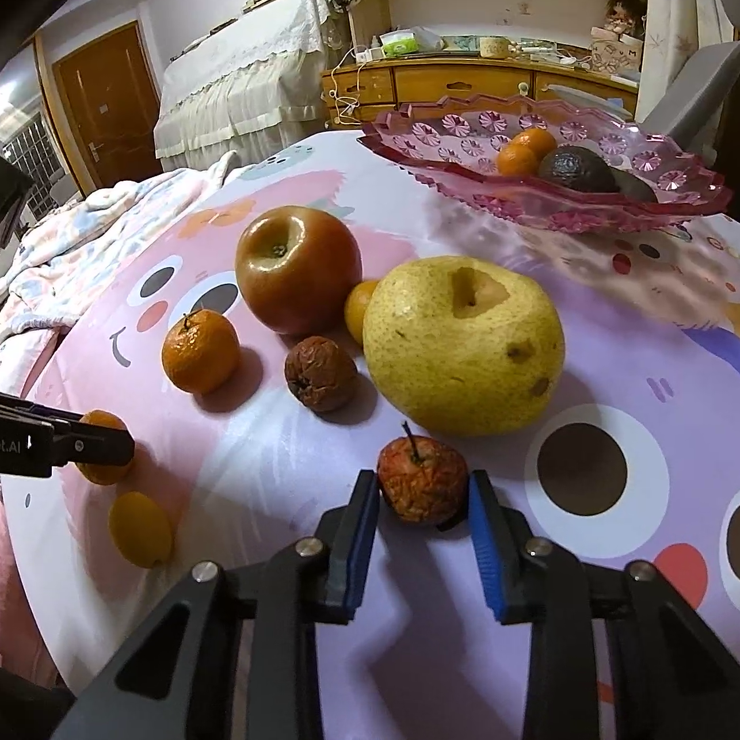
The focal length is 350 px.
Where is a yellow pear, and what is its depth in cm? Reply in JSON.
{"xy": [464, 338], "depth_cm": 9.9}
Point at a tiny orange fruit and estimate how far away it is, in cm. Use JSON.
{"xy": [201, 354], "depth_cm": 14.3}
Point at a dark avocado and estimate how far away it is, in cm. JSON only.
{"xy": [572, 167], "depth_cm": 18.5}
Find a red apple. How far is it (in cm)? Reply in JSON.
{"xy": [297, 258], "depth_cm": 14.2}
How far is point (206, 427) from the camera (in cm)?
15.4
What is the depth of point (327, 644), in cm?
9.9
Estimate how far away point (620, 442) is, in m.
0.132
